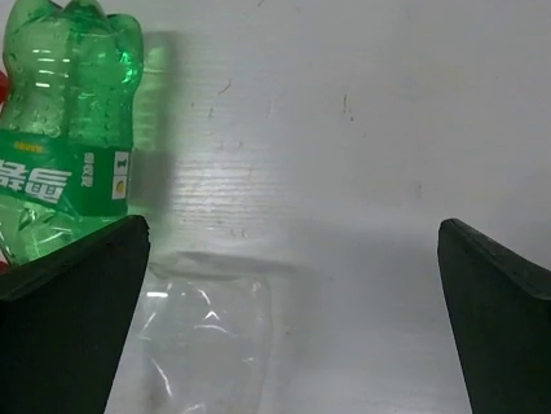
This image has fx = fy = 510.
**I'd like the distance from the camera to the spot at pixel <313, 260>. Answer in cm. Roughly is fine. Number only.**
26

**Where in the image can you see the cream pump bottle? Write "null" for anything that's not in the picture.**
null

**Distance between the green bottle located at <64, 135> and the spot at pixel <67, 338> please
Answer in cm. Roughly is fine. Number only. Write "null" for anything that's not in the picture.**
14

